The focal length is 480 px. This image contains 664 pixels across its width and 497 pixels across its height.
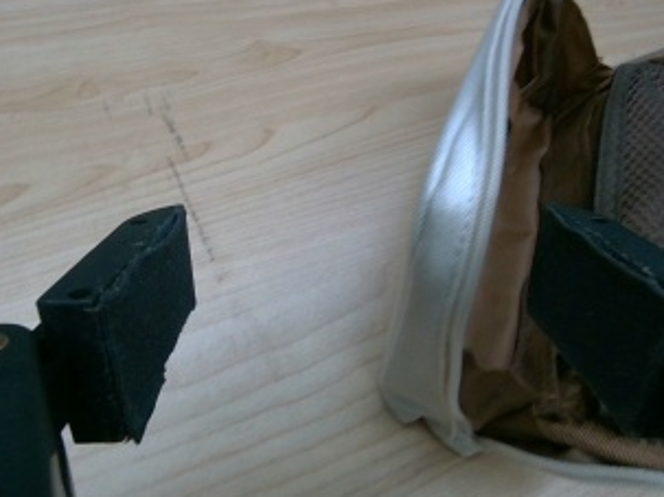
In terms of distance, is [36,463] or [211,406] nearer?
[36,463]

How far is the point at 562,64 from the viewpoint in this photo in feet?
0.810

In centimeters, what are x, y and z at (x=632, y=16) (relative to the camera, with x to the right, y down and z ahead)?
(25.6, -19.8, 40.3)

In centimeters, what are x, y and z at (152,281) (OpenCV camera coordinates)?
(-3.2, 0.6, 8.4)

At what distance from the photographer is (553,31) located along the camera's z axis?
23.7cm

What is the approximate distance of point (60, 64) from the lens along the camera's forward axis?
0.253 metres

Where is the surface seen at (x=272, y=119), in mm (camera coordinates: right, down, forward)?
(-32, -70, 256)

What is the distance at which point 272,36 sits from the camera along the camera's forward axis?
0.981 ft

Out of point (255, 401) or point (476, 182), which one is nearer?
point (476, 182)

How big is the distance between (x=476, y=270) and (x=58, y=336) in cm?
8.9

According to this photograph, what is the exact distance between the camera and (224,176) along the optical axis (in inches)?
8.96

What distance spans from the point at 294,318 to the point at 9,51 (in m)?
0.216

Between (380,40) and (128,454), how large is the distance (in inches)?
11.01

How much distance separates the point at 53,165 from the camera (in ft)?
0.705

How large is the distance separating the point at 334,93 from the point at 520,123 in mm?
107

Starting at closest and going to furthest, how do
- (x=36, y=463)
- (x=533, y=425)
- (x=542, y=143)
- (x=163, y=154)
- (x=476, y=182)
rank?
(x=36, y=463)
(x=476, y=182)
(x=533, y=425)
(x=163, y=154)
(x=542, y=143)

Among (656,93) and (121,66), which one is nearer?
(656,93)

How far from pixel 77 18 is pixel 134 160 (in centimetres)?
12.2

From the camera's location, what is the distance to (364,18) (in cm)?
32.9

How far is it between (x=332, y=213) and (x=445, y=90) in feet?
0.424

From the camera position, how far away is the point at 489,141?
0.118 m

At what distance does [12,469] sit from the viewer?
0.049 m

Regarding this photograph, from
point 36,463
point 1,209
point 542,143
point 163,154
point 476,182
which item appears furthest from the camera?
point 542,143
